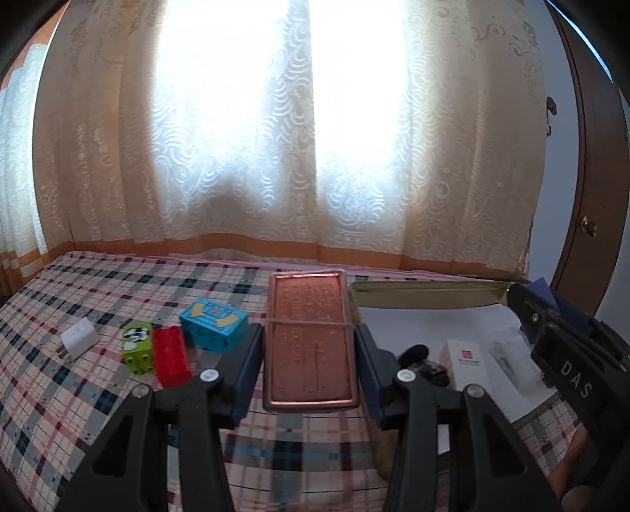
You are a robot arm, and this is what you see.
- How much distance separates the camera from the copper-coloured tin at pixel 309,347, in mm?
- Roughly 103 mm.
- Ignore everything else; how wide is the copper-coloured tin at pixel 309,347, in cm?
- I'd estimate 4 cm.
